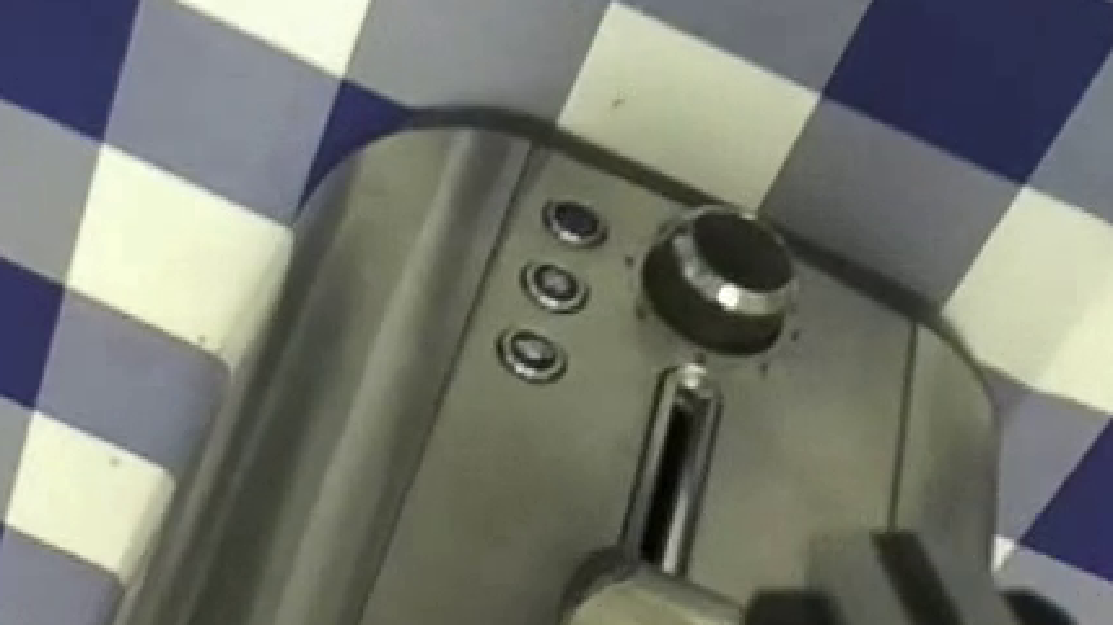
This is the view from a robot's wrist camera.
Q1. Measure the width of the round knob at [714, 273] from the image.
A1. Something like 2.8 centimetres.

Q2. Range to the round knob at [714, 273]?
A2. 34.0 centimetres.

